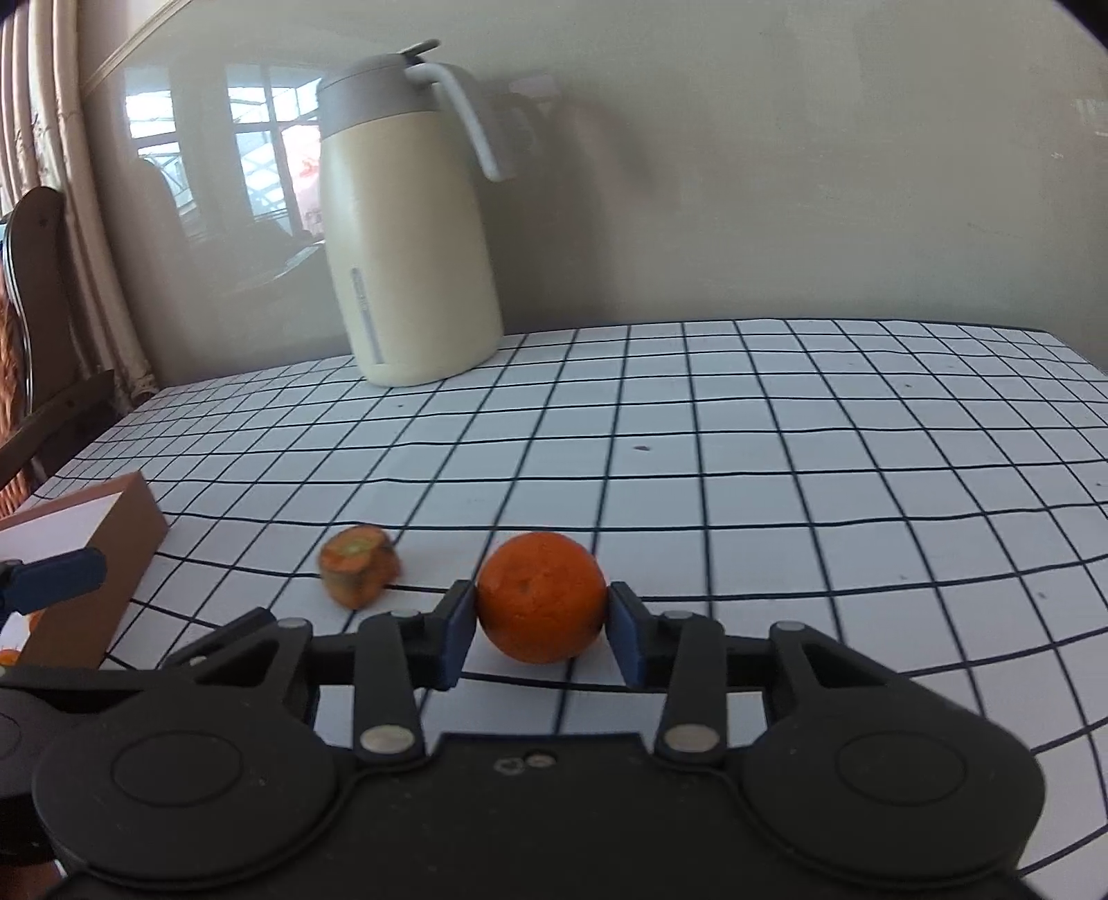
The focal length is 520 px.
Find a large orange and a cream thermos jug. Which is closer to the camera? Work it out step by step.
Large orange: pixel (540, 588), depth ≈ 13.2 cm
Cream thermos jug: pixel (398, 201), depth ≈ 33.0 cm
Comparison: 13.2 < 33.0
Closer to the camera: large orange
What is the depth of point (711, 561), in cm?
19.5
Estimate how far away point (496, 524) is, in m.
0.239
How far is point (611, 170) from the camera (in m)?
0.402
